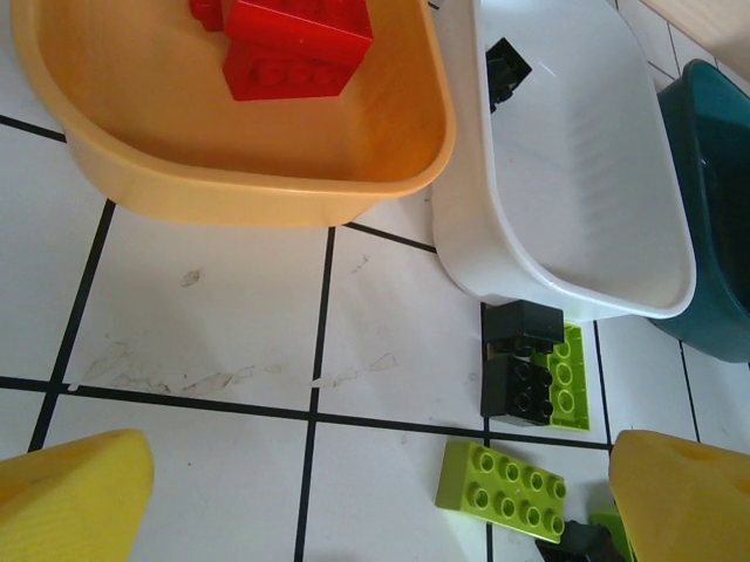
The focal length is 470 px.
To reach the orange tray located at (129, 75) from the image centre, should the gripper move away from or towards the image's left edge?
Towards.

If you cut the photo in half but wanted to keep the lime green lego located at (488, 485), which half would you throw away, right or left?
Left.

